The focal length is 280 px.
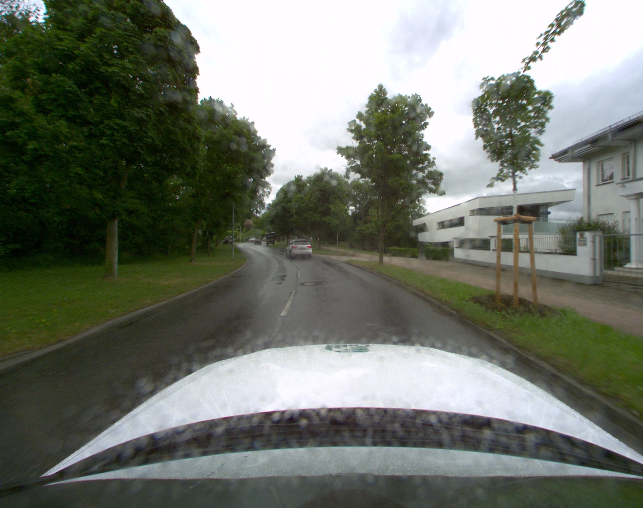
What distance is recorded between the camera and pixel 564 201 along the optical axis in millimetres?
28246

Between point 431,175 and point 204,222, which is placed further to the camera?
point 204,222

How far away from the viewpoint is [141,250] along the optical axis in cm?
2143

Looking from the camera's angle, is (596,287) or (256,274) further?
(256,274)

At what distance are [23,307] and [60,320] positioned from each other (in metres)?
1.55

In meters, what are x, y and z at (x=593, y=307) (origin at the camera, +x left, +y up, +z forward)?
(-5.68, -1.11, 5.38)

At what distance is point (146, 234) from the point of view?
20932mm

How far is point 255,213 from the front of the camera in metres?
38.8

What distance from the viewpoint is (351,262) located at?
1739cm

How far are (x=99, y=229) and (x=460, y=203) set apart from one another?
33.1 metres

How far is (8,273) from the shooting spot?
11541 mm

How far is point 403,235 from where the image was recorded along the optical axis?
6307 centimetres

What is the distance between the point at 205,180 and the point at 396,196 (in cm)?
1111

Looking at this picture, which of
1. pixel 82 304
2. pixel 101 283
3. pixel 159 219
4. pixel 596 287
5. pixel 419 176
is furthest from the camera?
pixel 159 219

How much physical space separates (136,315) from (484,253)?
54.8ft

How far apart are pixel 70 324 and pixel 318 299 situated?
480cm

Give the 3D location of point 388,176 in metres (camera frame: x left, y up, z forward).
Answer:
(-3.43, 3.91, 13.69)

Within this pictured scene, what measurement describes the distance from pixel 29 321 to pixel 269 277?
7585 mm

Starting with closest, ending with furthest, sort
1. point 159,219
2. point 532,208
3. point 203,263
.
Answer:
point 203,263, point 159,219, point 532,208

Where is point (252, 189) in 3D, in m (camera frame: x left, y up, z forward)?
(4.49, 4.28, 18.60)

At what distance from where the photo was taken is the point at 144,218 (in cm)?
1707

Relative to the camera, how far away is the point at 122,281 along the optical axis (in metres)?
9.79

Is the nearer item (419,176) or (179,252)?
(419,176)
